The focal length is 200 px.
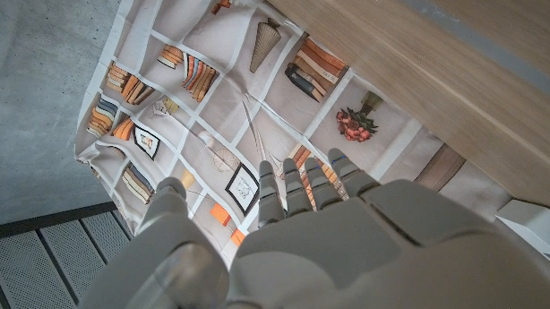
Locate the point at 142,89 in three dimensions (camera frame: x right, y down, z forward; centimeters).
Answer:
(-49.0, -22.2, 72.6)

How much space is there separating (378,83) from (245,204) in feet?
1.438

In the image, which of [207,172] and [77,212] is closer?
[207,172]

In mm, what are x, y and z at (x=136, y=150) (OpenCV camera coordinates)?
(-528, -15, 739)

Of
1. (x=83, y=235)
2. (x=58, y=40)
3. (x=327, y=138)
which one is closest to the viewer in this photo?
(x=327, y=138)

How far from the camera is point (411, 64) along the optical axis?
323mm

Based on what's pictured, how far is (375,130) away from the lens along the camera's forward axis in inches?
19.09

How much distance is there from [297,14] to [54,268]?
5.155ft

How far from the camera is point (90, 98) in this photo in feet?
2.680

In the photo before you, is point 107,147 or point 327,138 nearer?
point 327,138

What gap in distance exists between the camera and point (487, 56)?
22.0cm

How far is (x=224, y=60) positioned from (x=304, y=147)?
355 mm

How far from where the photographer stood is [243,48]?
23.47 inches

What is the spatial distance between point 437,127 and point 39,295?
65.20 inches

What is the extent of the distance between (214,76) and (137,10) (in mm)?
429

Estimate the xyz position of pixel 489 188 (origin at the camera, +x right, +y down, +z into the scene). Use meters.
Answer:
(0.436, 0.064, 0.422)

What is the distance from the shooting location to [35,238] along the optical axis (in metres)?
1.026

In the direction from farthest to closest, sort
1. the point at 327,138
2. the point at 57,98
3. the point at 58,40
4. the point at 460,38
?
the point at 57,98 > the point at 58,40 > the point at 327,138 > the point at 460,38

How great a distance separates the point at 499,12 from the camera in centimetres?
18.2

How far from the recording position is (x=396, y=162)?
18.52 inches

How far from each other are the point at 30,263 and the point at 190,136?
1155 mm

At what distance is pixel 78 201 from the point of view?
1.265m

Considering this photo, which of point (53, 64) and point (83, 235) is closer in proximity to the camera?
point (53, 64)
